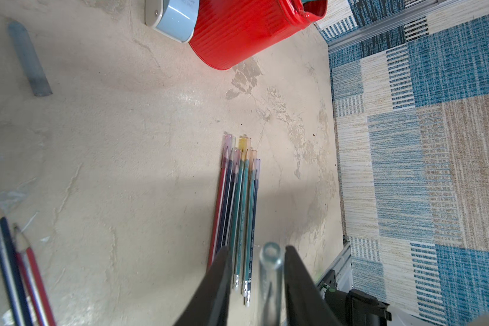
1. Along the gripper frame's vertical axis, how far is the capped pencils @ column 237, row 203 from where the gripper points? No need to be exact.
Down 0.11 m.
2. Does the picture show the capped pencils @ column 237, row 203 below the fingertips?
No.
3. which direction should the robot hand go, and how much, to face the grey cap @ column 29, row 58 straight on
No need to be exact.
Left 0.16 m; up 0.08 m.
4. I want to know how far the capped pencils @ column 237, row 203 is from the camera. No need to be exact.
Around 0.28 m.
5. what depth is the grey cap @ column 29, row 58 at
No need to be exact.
Around 0.14 m.
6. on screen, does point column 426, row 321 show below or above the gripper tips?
Below.
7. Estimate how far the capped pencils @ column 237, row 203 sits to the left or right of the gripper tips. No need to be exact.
Left 0.03 m.
